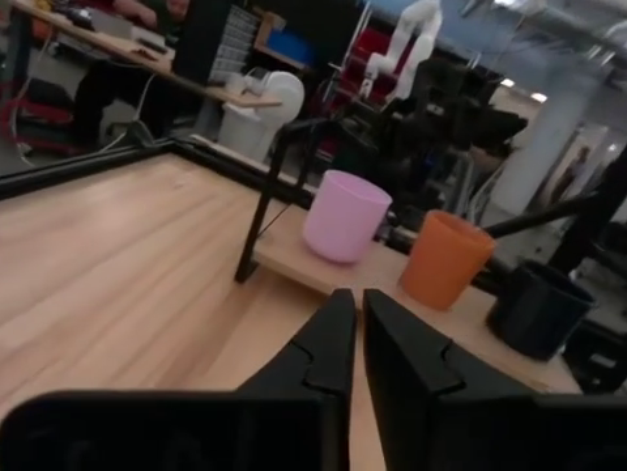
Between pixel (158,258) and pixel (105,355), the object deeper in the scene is pixel (158,258).
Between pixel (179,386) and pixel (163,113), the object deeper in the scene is pixel (163,113).
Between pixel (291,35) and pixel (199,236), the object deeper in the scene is pixel (291,35).
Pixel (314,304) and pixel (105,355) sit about 245 millimetres from each other.
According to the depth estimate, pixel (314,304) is 504 millimetres from the camera.
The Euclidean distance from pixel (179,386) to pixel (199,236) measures 259 millimetres.
